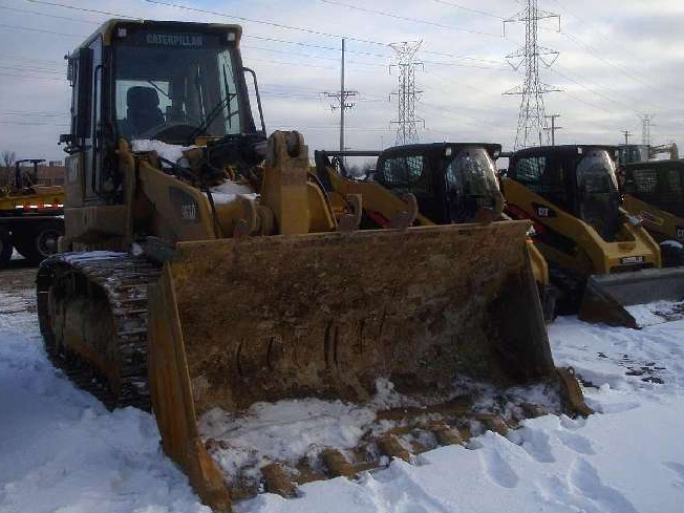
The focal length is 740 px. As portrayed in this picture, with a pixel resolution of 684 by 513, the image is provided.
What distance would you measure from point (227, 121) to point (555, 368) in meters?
3.08

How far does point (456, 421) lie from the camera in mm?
4488

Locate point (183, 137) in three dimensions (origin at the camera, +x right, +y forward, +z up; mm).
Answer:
(-1194, 5548, 891)

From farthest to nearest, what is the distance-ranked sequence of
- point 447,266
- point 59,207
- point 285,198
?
point 59,207 > point 447,266 > point 285,198

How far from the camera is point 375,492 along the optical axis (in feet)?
11.8

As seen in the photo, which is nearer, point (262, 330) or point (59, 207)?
point (262, 330)

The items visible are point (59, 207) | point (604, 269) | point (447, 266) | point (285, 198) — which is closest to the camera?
point (285, 198)

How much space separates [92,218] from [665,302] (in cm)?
687

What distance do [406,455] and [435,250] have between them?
56.7 inches

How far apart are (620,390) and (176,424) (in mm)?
3330

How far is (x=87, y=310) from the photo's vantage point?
5378mm

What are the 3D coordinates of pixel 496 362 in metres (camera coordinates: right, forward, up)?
(1.09, 5.20, -0.75)

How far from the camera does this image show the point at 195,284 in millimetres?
4219

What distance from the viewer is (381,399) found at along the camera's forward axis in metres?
4.74

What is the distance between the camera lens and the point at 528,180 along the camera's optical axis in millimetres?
10069

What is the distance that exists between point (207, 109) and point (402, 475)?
10.9 ft

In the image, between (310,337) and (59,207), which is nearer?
(310,337)

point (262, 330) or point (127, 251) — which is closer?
point (262, 330)

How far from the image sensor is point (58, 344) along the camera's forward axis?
6273 millimetres

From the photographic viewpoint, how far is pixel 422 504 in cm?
347

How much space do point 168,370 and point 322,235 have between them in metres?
1.16

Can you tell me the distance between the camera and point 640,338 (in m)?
7.38

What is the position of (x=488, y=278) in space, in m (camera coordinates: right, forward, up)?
(1.03, 5.21, -0.16)
